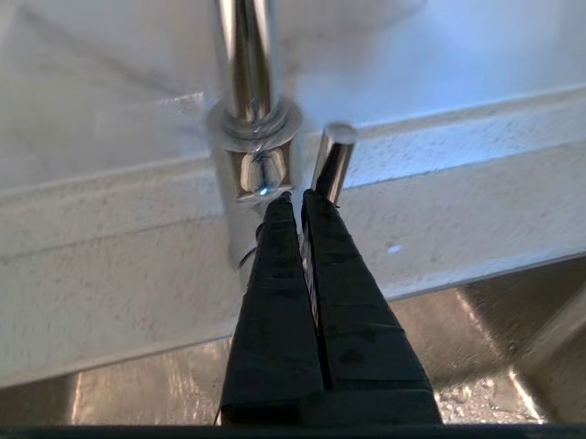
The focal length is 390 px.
The surface at (118, 301) is how far from the surface at (133, 67)?
A. 24.5 cm
B. 12.8 cm
C. 89.2 cm
D. 46.7 cm

B. 12.8 cm

Given 10 cm, is the surface at (118, 301) nearer the camera than that?
A. Yes
B. No

B. No

Estimate depth: the surface at (566, 186).
A. 56.6 cm
B. 27.6 cm

B. 27.6 cm

What's the camera-distance offset of the surface at (71, 97) beyond the surface at (318, 222)?
A. 3.7 cm
B. 7.7 cm

B. 7.7 cm

What's the depth of the surface at (564, 366) in this frame?
A. 4.0 cm
B. 8.1 cm
C. 33.1 cm
D. 16.3 cm

C. 33.1 cm

Camera-to-surface at (8, 249) range?
A. 15.6 cm
B. 23.0 cm

B. 23.0 cm

distance from camera to the surface at (133, 67)?
A. 27.3 cm
B. 19.4 cm

B. 19.4 cm

